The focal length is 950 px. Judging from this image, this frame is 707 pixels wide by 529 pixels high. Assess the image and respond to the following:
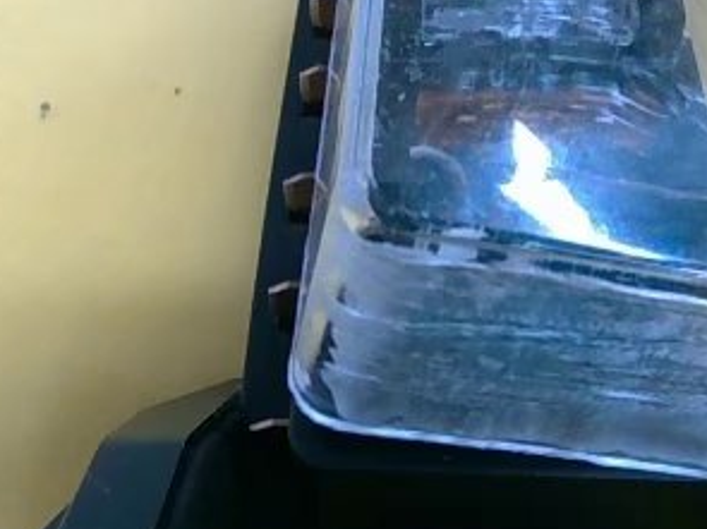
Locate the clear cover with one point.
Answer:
[585,120]

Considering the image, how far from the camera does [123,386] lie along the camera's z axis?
104mm

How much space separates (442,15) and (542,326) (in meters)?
0.032

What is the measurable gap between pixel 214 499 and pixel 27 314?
0.048 metres

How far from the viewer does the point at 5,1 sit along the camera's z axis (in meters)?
0.152

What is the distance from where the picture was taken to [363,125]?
0.226 ft

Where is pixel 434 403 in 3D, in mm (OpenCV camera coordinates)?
(6, 10, 69)

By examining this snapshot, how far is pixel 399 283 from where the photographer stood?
0.201ft

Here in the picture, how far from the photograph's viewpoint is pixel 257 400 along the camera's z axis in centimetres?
8.0

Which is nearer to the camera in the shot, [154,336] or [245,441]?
[245,441]

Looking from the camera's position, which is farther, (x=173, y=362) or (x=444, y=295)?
(x=173, y=362)

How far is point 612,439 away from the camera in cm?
6.9

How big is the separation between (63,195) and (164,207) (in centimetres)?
1.4

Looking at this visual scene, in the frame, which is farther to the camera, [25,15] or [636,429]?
[25,15]

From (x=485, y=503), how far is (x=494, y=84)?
3.3 cm

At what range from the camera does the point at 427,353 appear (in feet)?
0.214

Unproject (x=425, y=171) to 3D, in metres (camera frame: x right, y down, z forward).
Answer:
(0.005, -0.006, 0.064)

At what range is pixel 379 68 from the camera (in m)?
0.075
